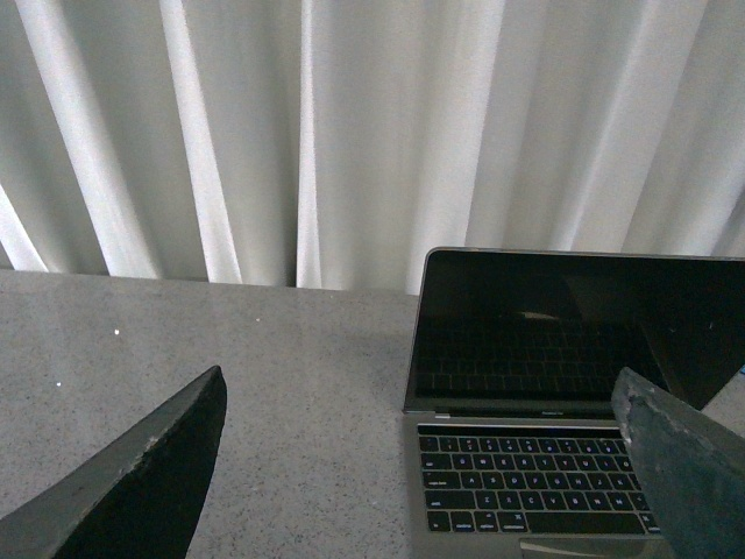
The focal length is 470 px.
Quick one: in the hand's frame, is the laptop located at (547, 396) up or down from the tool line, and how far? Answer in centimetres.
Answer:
The gripper should go 23.3 cm down.
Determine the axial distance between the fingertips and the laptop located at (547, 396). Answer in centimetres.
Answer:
Looks like 24.3 cm.
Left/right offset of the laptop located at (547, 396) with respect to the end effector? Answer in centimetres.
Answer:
About 15.4 cm to the right.
